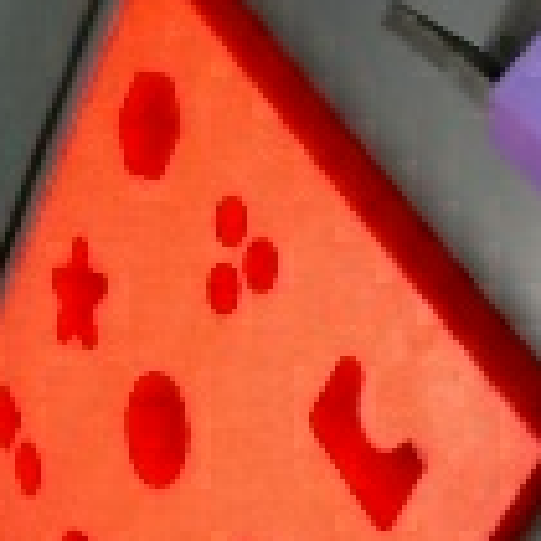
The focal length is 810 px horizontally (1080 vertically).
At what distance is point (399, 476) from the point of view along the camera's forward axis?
11.92 inches

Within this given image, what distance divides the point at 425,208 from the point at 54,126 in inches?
9.47

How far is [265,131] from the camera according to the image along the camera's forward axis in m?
0.308

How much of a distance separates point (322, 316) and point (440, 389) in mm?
50

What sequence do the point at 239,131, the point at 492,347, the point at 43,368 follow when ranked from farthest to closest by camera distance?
the point at 43,368, the point at 239,131, the point at 492,347

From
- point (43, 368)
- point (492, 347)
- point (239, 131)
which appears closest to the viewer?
point (492, 347)

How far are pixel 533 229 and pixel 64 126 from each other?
0.909 ft

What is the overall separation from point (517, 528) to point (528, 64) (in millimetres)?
130

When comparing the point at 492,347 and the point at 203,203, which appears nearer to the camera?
the point at 492,347

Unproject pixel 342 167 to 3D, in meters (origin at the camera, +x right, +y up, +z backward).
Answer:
(0.028, 0.029, -0.305)

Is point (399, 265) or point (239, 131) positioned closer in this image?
point (399, 265)

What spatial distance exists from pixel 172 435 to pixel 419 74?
159 millimetres

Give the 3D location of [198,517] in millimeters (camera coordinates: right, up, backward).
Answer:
(-27, -73, -328)

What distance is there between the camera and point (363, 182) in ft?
1.009

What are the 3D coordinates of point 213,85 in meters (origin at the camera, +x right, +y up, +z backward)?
(-0.022, 0.056, -0.325)

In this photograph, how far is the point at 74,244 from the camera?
379 millimetres

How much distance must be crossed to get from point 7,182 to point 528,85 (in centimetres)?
34.4

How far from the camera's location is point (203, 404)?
327 mm

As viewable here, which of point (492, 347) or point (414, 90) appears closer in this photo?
point (492, 347)

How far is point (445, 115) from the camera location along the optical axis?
12.37 inches

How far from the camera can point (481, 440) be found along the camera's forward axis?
0.252 m

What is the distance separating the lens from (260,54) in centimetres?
34.0

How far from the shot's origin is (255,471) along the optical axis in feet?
1.017
